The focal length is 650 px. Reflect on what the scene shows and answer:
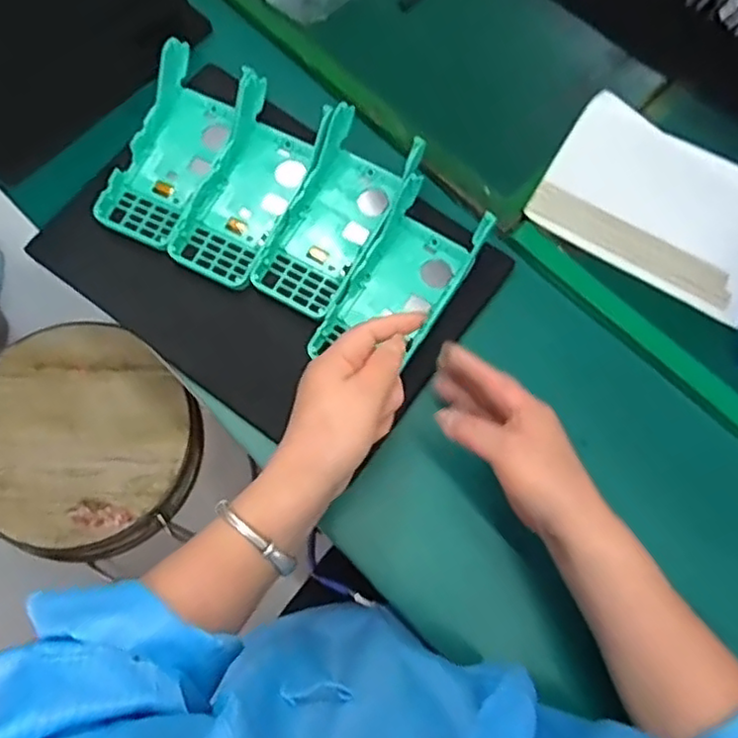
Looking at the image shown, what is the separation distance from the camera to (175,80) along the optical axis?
22.94 inches

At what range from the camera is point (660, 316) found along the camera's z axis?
1.812ft

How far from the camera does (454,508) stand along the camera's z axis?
0.51 metres

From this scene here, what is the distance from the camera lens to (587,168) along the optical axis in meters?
0.58

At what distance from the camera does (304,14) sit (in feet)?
2.02

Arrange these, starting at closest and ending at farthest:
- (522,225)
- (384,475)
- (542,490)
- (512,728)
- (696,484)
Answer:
(512,728) < (542,490) < (384,475) < (522,225) < (696,484)

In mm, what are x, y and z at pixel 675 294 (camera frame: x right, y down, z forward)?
(254, -62, 560)

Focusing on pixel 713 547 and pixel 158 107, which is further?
pixel 713 547

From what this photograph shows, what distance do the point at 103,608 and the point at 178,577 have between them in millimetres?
42

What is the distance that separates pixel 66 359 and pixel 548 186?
1.928 ft

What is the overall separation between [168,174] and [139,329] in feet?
0.47

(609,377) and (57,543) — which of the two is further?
(57,543)

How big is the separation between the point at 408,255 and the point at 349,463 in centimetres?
24.0

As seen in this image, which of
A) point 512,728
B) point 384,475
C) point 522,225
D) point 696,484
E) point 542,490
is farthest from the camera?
point 696,484

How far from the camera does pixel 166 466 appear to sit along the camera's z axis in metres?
0.78

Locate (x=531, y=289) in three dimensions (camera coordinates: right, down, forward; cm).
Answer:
(14.6, -7.1, 60.1)

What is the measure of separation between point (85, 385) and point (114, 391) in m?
0.04

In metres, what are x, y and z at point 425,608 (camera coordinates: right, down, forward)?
(0.042, 0.181, 0.491)

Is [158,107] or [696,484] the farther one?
[696,484]

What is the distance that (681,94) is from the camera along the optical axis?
2.068 feet

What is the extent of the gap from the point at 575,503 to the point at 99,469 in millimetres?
571

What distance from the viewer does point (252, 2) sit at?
0.63m

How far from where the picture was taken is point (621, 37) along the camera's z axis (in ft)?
2.18
